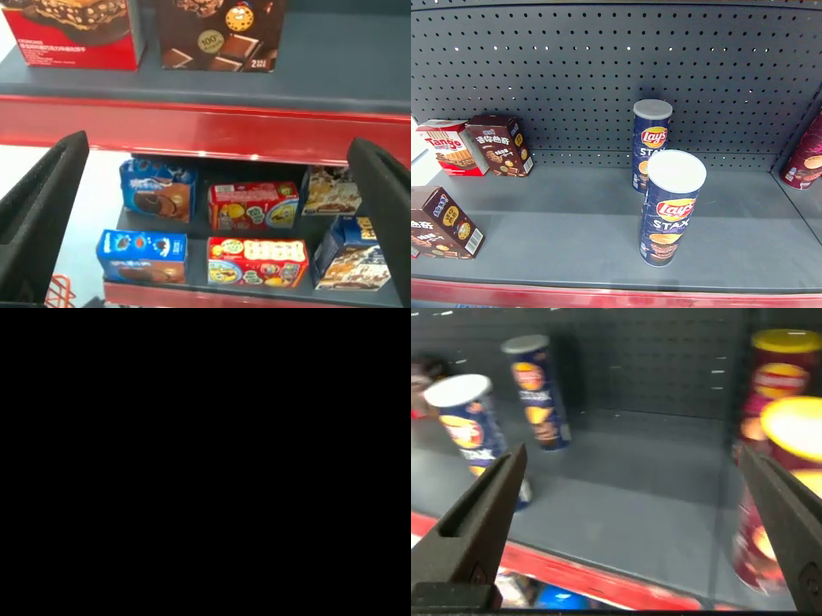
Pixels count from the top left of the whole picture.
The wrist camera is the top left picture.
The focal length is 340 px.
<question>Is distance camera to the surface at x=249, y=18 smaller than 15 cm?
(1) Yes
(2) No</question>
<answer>(2)</answer>
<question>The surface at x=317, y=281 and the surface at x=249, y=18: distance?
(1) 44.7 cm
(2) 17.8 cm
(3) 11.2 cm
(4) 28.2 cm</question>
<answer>(1)</answer>
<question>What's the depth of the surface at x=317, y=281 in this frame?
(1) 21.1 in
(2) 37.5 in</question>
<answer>(1)</answer>
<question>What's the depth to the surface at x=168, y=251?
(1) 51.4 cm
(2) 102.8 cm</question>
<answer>(1)</answer>
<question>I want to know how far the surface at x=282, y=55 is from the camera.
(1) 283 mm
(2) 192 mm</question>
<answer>(1)</answer>
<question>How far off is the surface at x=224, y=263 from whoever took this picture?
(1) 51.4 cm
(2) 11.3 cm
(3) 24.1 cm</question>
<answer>(1)</answer>
